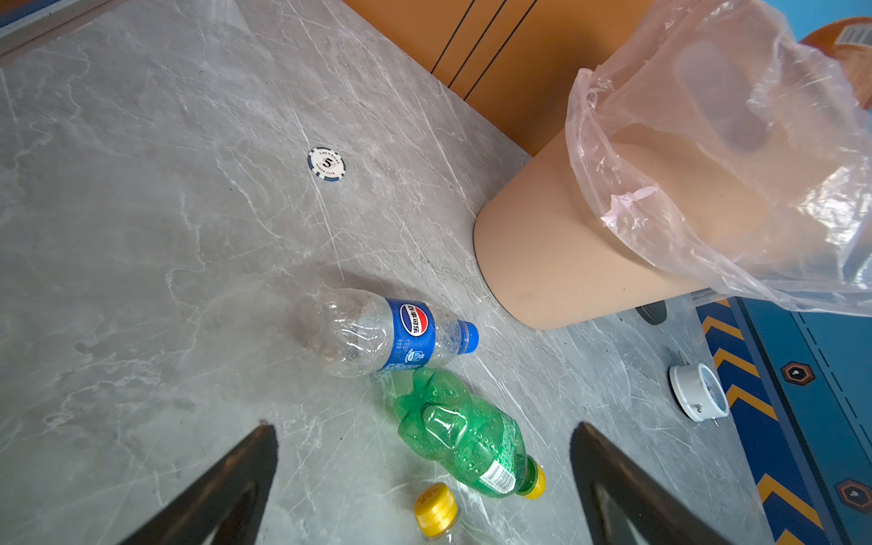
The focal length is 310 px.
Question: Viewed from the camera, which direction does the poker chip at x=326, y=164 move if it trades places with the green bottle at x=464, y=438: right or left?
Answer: right

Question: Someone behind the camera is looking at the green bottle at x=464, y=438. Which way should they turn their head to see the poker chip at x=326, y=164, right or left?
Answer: left

